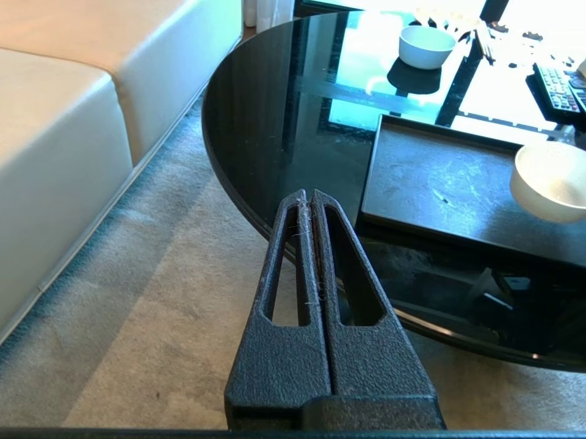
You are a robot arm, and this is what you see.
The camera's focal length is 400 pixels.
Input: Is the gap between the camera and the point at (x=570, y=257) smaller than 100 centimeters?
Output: Yes.
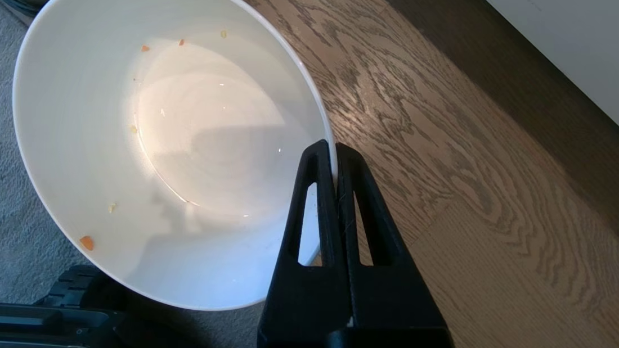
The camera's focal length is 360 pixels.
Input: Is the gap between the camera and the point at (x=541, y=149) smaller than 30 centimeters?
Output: No.
